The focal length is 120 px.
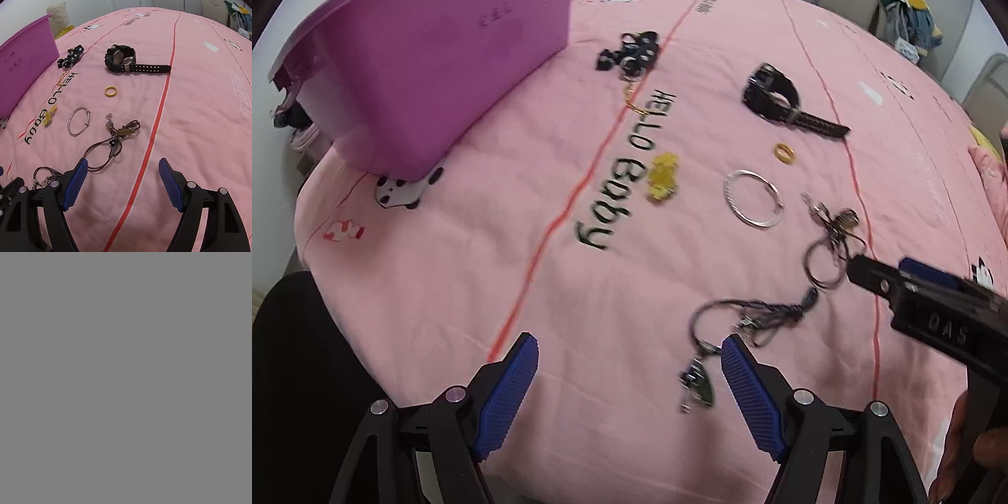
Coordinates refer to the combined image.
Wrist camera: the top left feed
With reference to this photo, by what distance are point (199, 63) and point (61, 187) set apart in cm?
33.1

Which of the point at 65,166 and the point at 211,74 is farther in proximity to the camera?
the point at 211,74

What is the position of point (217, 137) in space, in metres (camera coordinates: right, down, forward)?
(0.133, 0.015, 0.134)

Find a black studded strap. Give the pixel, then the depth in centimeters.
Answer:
(71, 57), 26.5 centimeters

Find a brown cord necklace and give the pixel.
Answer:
(115,143)

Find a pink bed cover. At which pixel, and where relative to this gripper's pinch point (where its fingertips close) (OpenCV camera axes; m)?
(200, 116), offset (0.113, -0.059, 0.026)

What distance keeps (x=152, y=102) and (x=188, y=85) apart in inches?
3.29

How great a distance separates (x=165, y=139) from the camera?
14.6 centimetres

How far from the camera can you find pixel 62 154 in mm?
154

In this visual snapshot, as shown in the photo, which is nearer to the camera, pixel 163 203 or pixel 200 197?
pixel 200 197

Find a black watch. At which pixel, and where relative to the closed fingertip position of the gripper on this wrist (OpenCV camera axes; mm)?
(121,56), offset (-8, -195, 101)

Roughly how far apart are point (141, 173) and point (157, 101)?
108 mm

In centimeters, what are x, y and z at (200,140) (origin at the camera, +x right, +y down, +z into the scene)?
(10.0, 1.8, 13.7)

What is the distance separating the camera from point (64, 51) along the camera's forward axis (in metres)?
0.340

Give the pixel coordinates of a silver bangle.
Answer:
(79, 124)

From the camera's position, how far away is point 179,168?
126 millimetres

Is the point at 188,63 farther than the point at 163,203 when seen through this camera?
Yes

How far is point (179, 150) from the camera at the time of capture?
0.446ft

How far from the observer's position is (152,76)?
20.6 centimetres

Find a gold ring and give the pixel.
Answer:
(111, 91)

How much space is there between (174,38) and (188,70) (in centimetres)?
20.1

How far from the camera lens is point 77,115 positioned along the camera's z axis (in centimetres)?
18.5

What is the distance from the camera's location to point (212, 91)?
0.174m
